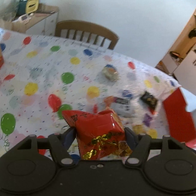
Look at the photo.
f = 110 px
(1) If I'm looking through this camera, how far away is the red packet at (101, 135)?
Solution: 12.3 cm.
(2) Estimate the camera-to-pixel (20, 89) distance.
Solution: 25.8 cm.
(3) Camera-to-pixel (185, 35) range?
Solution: 192.0 cm.
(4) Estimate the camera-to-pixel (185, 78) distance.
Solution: 187.0 cm.
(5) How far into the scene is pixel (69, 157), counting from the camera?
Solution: 6.1 cm.
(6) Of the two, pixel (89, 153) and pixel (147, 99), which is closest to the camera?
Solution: Pixel (89, 153).
